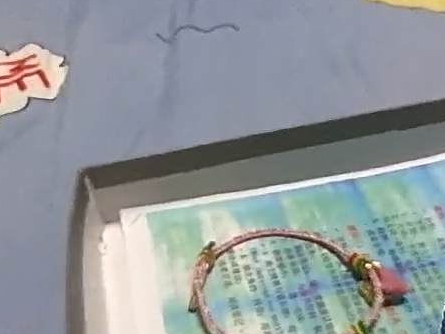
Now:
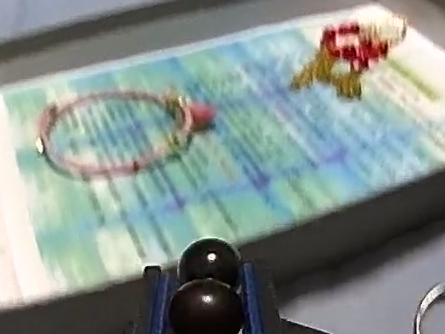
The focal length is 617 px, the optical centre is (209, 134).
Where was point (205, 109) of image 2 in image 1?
[394, 273]
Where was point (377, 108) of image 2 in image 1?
out of view
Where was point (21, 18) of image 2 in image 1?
[168, 98]
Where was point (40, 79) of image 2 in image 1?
[193, 199]
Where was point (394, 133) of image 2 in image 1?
out of view
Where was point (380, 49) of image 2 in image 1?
out of view
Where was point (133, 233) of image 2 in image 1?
out of view
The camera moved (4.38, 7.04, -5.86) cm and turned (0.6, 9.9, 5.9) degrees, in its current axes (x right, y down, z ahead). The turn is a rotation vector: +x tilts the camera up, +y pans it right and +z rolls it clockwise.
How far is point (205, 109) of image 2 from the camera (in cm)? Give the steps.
In image 1: (394, 273)
Lens distortion: too large to triangulate
Estimated depth ~ 33.0 cm
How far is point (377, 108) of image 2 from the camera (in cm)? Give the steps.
In image 1: out of view, so can't triangulate
Estimated depth ~ 32.6 cm
